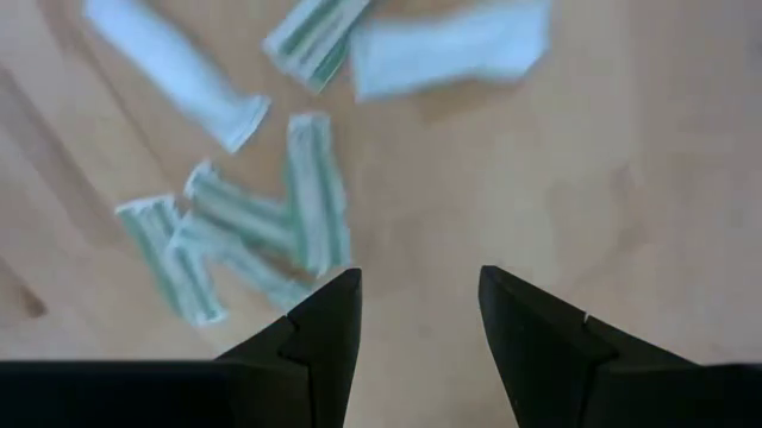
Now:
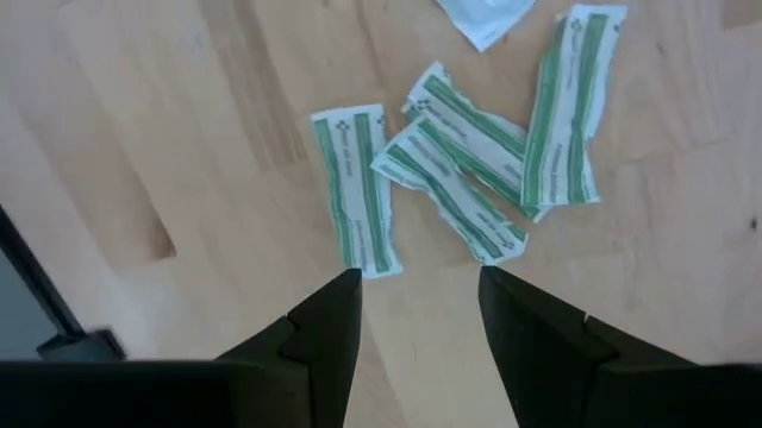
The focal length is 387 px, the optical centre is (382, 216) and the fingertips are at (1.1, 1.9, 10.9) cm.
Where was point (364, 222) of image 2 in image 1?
[186, 284]
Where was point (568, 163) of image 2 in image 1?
[325, 233]
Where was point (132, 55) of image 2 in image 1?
out of view
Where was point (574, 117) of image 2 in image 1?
[321, 199]
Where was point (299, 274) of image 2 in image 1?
[148, 324]
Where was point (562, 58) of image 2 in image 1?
[293, 157]
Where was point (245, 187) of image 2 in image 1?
[86, 261]
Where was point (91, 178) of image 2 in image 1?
out of view
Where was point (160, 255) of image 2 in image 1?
[35, 313]
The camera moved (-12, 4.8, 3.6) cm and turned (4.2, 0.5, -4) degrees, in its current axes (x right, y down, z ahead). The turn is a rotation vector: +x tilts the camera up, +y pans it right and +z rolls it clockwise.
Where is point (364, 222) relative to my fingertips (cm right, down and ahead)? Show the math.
Match in image 1: (186, 284)
Lens distortion: small
With the camera's turn undone = (186, 284) rotated by (-4.2, -0.5, 4) degrees = (173, 300)
Disparity in x = 173 - 364 = -191 px
Pixels from centre = 173 - 382 = -209 px
Depth = (focal length * move right - pixels from centre * move ahead) / disparity = (387 * (-12) - (-209) * 3.6) / (-191) = (-4644 - (-752.4)) / (-191) = -3891.6 / (-191) = 20.4 cm
Right of the camera = (x - centre x) * depth / focal length = (364 - 382) * 20.4 / 387 = -0.9 cm
Down from the camera = (y - centre y) * depth / focal length = (222 - 216) * 20.4 / 387 = 0.3 cm
Offset = (right, down, depth) - fingertips = (-0.9, 0.3, 20.4) - (1.1, 1.9, 10.9) = (-2.0, -1.6, 9.5) cm
If I closed now, would that point be between the fingertips? no
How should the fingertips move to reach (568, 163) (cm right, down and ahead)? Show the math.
Match in image 1: (325, 233)
Lens distortion: small
With the camera's turn undone = (325, 233) rotated by (-4.2, -0.5, 4) degrees = (319, 257)
Disparity in x = 319 - 568 = -249 px
Pixels from centre = 319 - 382 = -63 px
Depth = (focal length * move right - pixels from centre * move ahead) / disparity = (387 * (-12) - (-63) * 3.6) / (-249) = (-4644 - (-226.8)) / (-249) = -4417.2 / (-249) = 17.7 cm
Right of the camera = (x - centre x) * depth / focal length = (568 - 382) * 17.7 / 387 = 8.5 cm
Down from the camera = (y - centre y) * depth / focal length = (163 - 216) * 17.7 / 387 = -2.4 cm
Offset = (right, down, depth) - fingertips = (8.5, -2.4, 17.7) - (1.1, 1.9, 10.9) = (7.4, -4.3, 6.8) cm
If I closed now, would that point be between the fingertips? no
